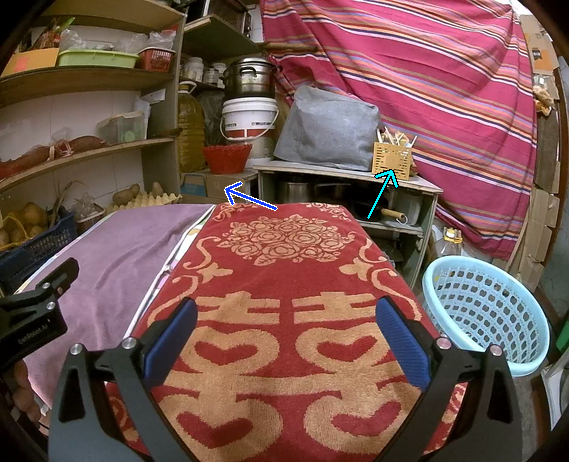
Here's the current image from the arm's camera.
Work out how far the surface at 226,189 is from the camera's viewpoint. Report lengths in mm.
That's 822 mm.
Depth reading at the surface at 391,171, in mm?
Somewhere near 746 mm.
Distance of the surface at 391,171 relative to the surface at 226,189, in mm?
Somewhere around 639 mm.
